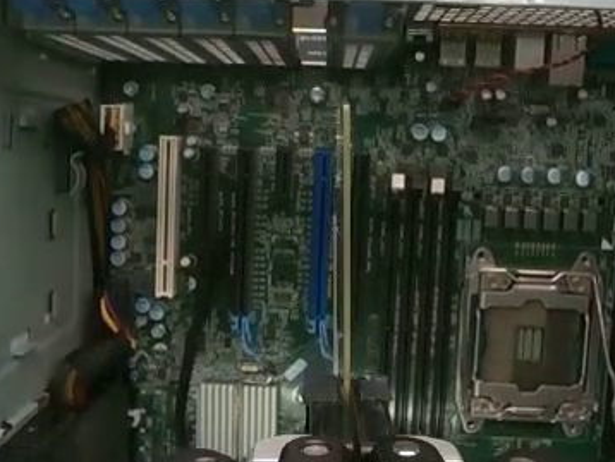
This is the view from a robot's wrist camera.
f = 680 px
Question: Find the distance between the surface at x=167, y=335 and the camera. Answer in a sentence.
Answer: By my estimate, the surface at x=167, y=335 is 0.379 m from the camera.

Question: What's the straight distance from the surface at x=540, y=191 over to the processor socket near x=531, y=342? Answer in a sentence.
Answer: The estimated distance from the processor socket near x=531, y=342 to the surface at x=540, y=191 is 0.082 m.

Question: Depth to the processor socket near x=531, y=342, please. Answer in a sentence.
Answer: From the viewpoint of this photo, the processor socket near x=531, y=342 is 0.369 m away.

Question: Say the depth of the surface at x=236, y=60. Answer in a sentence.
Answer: The surface at x=236, y=60 appears at a camera distance of 0.336 m.

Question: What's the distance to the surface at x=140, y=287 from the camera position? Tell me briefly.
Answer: The camera depth at the surface at x=140, y=287 is 0.373 m.

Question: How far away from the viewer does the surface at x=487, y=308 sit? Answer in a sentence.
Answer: From where the picture was taken, the surface at x=487, y=308 is about 0.367 m away.

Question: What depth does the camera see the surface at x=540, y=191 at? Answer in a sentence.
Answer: The camera sees the surface at x=540, y=191 at a depth of 0.361 m.

